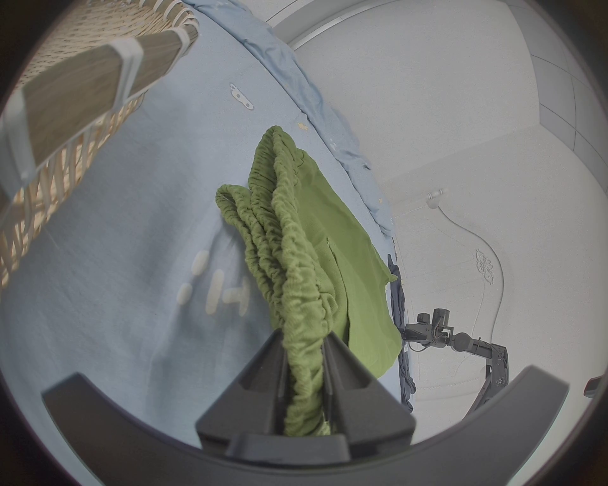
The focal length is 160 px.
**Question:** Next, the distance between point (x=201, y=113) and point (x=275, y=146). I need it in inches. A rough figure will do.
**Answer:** 4 inches.

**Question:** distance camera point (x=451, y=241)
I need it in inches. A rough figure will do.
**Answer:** 34 inches.

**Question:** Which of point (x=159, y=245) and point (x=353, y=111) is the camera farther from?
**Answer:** Point (x=353, y=111).

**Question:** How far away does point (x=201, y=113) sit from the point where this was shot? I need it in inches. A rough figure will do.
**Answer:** 4 inches.

